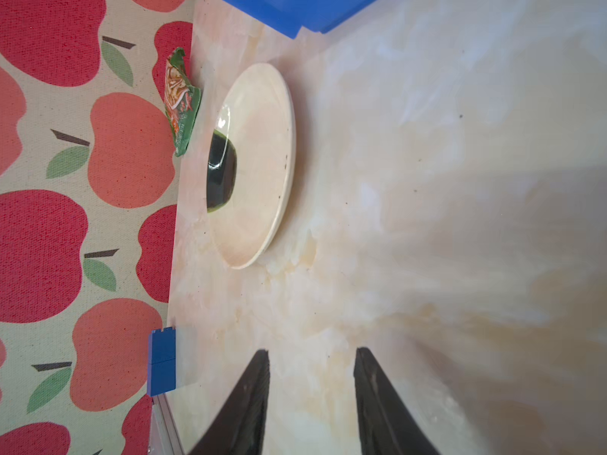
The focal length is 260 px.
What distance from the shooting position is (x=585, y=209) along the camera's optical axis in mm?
67

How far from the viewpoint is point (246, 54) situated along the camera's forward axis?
253 millimetres

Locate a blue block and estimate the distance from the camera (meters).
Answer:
(165, 366), 0.385 meters

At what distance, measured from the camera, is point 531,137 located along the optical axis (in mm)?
76

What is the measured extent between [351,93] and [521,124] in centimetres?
8.2

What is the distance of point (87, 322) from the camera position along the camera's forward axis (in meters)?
0.447

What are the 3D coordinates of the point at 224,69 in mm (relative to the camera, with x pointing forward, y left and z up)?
(300, 93, 177)

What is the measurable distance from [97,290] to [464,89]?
0.566 metres

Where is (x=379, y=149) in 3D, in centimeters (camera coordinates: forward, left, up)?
(12.1, -3.7, 3.5)

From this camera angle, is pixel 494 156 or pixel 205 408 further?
pixel 205 408

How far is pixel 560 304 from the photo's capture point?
71mm

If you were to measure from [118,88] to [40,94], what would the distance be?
10.1cm

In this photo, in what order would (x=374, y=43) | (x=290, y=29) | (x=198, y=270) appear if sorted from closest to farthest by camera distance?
(x=374, y=43) < (x=290, y=29) < (x=198, y=270)

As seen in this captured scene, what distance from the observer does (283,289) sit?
178 millimetres

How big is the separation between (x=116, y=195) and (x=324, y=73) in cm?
45.3

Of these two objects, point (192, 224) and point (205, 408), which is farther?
point (192, 224)

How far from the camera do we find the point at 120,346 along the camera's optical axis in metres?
0.481

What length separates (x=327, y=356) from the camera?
0.142m
